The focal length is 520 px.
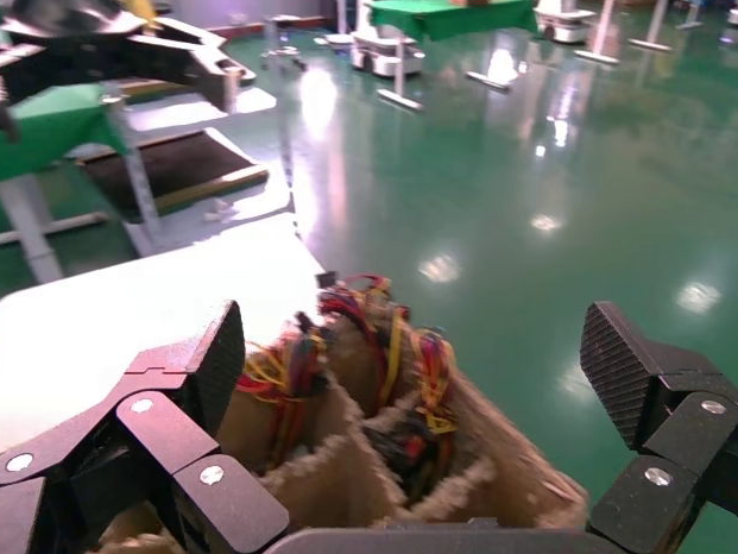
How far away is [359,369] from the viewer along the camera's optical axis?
0.522 m

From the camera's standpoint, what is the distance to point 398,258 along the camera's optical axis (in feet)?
7.313

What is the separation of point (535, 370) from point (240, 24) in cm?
496.0

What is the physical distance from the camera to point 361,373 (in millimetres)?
525

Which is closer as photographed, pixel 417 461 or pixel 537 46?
pixel 417 461

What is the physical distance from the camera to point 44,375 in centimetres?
82.9

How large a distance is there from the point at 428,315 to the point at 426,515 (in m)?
1.563

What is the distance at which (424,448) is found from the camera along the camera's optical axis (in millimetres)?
431

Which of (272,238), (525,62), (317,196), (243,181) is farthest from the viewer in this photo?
(525,62)

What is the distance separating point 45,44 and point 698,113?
167.93 inches

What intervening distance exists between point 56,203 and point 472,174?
219.3 cm

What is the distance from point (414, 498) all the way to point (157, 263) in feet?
2.718

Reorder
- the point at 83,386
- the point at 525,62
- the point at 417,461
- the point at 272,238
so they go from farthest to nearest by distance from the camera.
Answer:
1. the point at 525,62
2. the point at 272,238
3. the point at 83,386
4. the point at 417,461

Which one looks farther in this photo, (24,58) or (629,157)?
(629,157)

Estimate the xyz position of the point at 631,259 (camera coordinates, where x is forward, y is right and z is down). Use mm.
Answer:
(2185, 1121, -74)

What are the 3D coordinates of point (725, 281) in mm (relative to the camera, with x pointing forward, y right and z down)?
(2046, 1436, 17)

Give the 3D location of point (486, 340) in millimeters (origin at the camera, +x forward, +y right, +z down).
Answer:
(1803, 411, 222)

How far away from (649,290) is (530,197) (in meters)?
0.834

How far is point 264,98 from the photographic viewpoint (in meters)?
1.630

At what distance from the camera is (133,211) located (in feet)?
5.660

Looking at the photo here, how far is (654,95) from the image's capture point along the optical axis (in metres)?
3.909

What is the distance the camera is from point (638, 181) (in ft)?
9.086

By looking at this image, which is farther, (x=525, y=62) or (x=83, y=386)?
(x=525, y=62)
